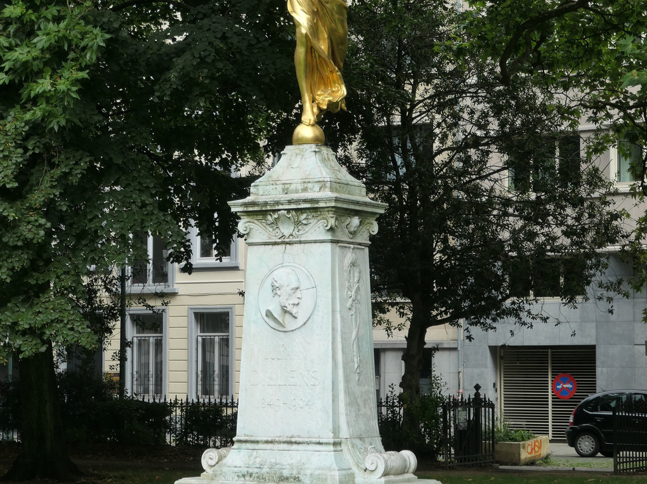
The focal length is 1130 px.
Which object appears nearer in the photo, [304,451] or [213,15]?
[304,451]

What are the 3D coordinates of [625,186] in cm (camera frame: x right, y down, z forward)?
(843, -156, 3167)

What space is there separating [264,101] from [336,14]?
6.33 meters

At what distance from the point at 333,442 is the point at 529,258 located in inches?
516

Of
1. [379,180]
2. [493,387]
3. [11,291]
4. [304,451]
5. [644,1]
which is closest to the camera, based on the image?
[304,451]

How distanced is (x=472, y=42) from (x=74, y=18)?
8.59 m

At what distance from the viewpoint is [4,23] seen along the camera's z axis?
14.6 meters

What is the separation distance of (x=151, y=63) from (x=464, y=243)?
8.08 m

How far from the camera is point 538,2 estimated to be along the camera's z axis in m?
19.3

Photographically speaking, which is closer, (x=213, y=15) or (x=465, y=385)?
(x=213, y=15)

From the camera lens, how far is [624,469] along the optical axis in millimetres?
21495

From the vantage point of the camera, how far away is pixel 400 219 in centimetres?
2229

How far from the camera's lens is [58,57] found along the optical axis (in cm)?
1444

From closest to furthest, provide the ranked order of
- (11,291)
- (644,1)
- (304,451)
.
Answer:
(304,451)
(11,291)
(644,1)

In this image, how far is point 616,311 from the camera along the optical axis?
32011 millimetres

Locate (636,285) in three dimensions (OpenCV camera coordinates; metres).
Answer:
(6.30, 0.87, 22.81)

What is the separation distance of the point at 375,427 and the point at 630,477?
39.4 ft

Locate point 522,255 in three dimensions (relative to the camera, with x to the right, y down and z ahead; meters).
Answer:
(3.75, 0.26, 21.35)

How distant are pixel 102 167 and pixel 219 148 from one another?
13.7 ft

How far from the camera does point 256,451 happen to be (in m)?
9.34

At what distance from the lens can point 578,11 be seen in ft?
64.7

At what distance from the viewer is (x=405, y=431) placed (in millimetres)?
22316

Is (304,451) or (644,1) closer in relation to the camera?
(304,451)
